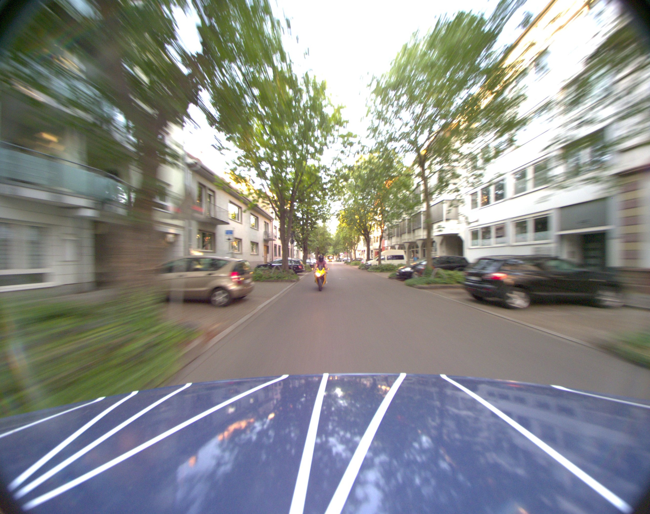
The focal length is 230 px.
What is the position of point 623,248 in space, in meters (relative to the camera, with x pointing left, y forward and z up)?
(-11.08, 8.52, 0.40)

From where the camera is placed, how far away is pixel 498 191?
18.0 metres

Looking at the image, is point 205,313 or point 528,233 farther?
point 528,233

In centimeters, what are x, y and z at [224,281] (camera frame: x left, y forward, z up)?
(313, 700, -68)

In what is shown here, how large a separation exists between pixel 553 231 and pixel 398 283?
793 centimetres

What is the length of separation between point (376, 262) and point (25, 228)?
81.7 ft

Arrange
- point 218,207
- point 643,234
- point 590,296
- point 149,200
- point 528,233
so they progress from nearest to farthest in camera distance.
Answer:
point 149,200, point 590,296, point 643,234, point 528,233, point 218,207

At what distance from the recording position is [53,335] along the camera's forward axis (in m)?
2.98

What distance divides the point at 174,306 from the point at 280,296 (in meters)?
5.65

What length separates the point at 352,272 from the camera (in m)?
24.4

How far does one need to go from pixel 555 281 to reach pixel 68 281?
15.4 metres

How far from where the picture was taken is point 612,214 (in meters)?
8.92

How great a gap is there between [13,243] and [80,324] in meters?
6.52

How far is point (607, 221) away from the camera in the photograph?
9147 mm

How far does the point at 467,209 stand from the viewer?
18181 millimetres

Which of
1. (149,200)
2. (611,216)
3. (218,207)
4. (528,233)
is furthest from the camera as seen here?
(218,207)

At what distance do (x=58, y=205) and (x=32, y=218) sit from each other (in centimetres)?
75

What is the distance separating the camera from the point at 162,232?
475 inches

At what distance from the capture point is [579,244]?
36.2ft

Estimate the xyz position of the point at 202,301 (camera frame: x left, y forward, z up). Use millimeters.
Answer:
(4558, 8391, -1529)

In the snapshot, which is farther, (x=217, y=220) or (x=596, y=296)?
(x=217, y=220)

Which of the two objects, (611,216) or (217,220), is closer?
(611,216)

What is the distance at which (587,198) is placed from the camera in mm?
9797
